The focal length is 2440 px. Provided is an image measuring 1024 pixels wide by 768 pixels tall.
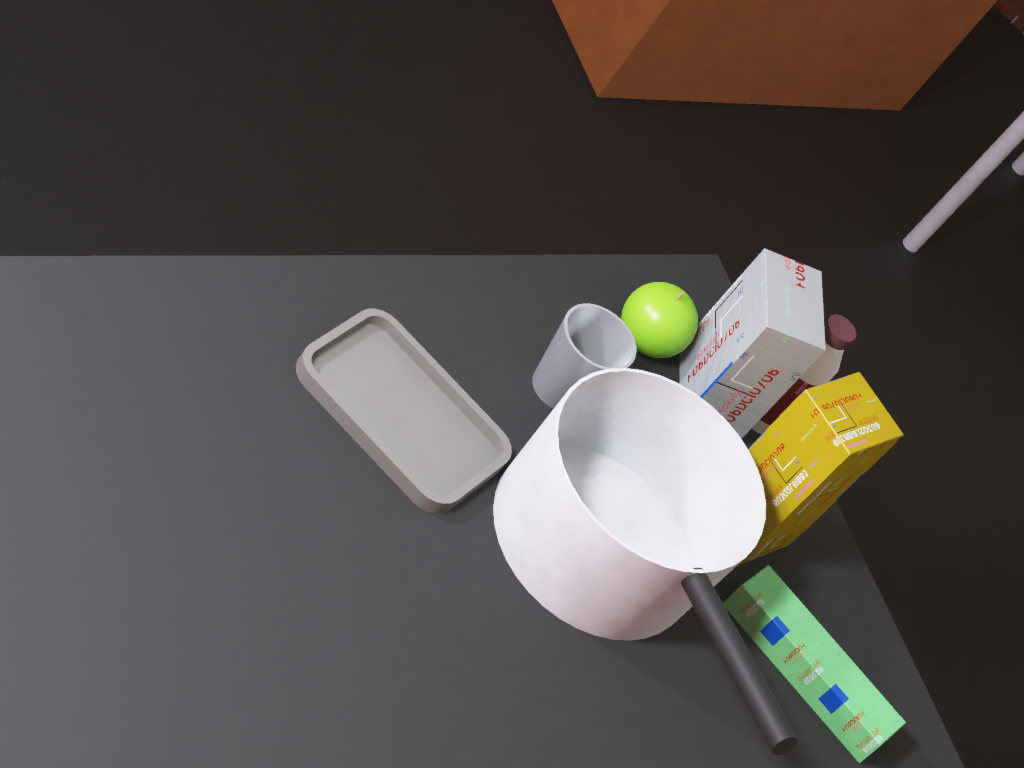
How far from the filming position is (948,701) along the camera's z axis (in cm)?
325.8

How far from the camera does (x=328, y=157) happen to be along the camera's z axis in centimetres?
330.5

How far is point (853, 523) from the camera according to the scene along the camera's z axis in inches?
132.89

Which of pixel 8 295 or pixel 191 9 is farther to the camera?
pixel 191 9

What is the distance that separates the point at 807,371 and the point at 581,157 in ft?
4.636

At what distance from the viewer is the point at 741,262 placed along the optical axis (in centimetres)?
359.3

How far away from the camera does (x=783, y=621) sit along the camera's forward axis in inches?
81.94

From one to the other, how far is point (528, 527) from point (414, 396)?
16.7 cm

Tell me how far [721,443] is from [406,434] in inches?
10.62

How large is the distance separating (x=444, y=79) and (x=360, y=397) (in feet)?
5.052

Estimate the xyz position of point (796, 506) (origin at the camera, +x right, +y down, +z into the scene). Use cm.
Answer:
(24.2, 10.4, 207.6)

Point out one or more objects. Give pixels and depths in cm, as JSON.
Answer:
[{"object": "box", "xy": [817, 455], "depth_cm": 204.7}]

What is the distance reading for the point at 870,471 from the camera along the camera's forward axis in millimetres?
3456

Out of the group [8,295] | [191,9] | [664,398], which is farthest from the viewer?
[191,9]

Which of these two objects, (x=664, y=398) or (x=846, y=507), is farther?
(x=846, y=507)

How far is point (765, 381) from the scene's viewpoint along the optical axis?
216.6cm

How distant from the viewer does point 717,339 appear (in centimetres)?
220.0

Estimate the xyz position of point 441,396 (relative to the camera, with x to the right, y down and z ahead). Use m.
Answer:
(-0.060, 0.011, 2.089)
